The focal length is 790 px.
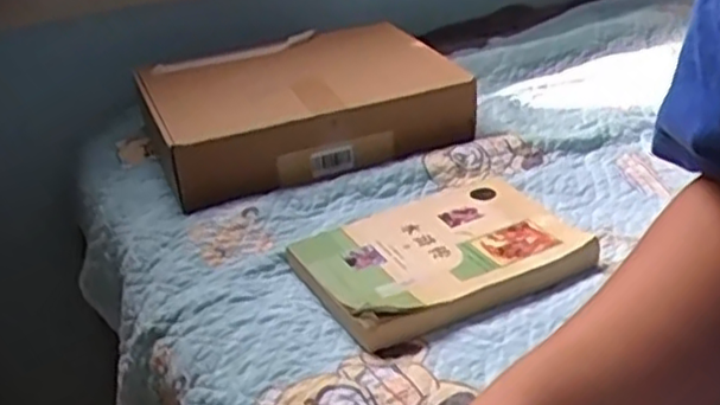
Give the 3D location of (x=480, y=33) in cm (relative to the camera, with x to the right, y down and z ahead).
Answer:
(19.4, -27.1, 127.0)

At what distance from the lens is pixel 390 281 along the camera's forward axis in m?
0.682

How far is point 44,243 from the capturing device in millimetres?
1295

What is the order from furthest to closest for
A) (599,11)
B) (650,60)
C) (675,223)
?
1. (599,11)
2. (650,60)
3. (675,223)

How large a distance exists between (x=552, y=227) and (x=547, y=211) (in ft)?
0.127

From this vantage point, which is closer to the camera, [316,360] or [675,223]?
[675,223]

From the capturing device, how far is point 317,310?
0.690m

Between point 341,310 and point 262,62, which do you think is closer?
point 341,310

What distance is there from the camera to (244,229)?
0.800 meters

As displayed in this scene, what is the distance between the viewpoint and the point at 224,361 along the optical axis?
63.2 centimetres

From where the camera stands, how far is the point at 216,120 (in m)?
0.861

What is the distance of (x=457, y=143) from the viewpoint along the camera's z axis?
898mm

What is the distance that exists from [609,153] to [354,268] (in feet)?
1.241

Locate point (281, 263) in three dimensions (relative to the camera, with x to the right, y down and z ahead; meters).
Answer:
(-0.074, 0.058, 0.749)

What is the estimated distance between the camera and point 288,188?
0.862m

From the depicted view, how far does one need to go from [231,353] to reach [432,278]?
0.180m

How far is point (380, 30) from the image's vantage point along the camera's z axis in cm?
106.0

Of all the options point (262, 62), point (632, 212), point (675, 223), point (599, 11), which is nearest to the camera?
point (675, 223)

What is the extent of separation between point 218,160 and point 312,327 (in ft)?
0.824

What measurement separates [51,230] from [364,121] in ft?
2.134

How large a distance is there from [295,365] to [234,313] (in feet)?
0.295

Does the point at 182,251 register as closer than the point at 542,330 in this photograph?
No

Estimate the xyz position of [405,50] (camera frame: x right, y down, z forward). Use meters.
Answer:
(0.059, -0.201, 1.041)
